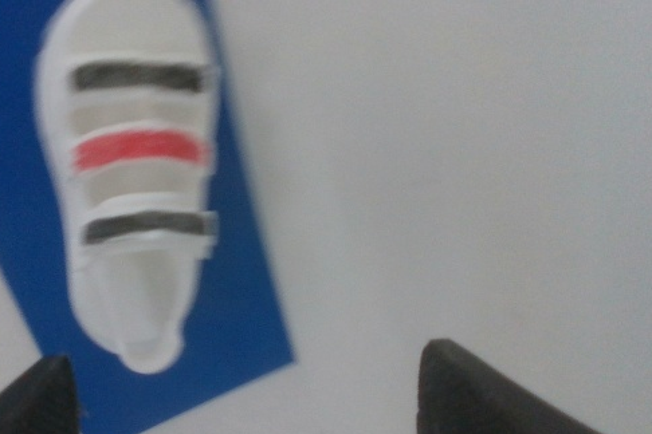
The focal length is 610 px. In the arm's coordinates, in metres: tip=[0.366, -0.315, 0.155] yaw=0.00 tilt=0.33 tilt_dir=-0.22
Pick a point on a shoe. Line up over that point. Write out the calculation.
Shoe: pixel (137, 169)
Going straight down, the gripper lands at: (155, 222)
Offset right in the image: about -0.003 m
Offset up in the image: about 0.017 m
Image right, in the arm's axes = (cos(yaw), sin(yaw)) = (cos(0.00), sin(0.00)) = (1.000, 0.000)
Image up, in the arm's axes = (-sin(yaw), cos(yaw)) = (0.000, 1.000)
Move = offset right * image right + offset up * image up = -0.003 * (1.000, 0.000) + 0.017 * (0.000, 1.000) = (-0.003, 0.017) m
Goal = tip + move = (0.366, -0.315) + (-0.003, 0.017) = (0.363, -0.298) m
Length of the move = sqrt((-0.003)^2 + 0.017^2) = 0.017 m
Lined up to begin with (within 0.02 m)? 0.017 < 0.02, so yes
